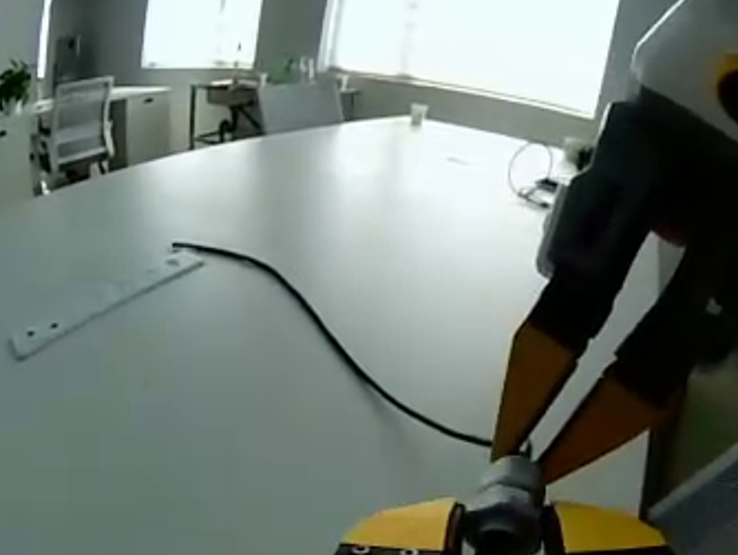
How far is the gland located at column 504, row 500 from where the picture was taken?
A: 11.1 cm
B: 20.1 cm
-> A
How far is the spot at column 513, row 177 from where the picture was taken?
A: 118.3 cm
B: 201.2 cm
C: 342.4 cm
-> A
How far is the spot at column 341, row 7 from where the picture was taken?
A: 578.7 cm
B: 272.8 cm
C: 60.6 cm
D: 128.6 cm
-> B
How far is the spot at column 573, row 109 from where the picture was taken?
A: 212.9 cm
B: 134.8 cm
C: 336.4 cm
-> A
